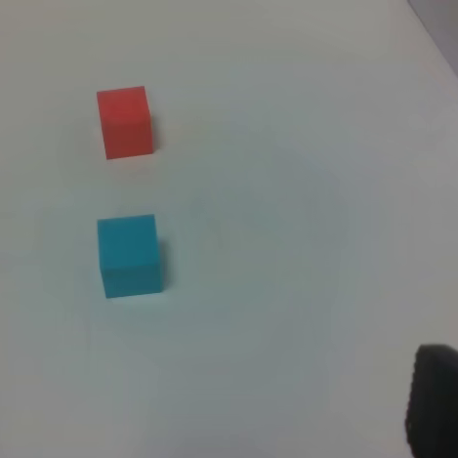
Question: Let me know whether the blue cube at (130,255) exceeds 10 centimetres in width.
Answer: No.

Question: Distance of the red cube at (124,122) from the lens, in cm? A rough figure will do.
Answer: It's about 48 centimetres away.

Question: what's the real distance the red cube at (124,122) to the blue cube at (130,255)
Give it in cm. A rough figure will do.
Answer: Approximately 14 centimetres.

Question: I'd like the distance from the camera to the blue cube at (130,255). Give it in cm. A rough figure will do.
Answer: 40 centimetres, roughly.

